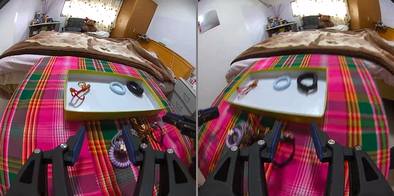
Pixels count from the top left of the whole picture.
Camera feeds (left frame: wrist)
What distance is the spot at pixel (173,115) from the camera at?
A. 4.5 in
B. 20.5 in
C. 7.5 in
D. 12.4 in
C.
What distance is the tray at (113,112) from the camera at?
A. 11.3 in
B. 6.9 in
B.
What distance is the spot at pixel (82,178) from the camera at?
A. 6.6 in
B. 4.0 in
B.
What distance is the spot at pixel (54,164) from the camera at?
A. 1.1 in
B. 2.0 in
B.
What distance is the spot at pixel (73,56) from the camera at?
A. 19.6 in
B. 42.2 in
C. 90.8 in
A.
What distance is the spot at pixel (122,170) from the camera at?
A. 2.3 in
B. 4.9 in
B.
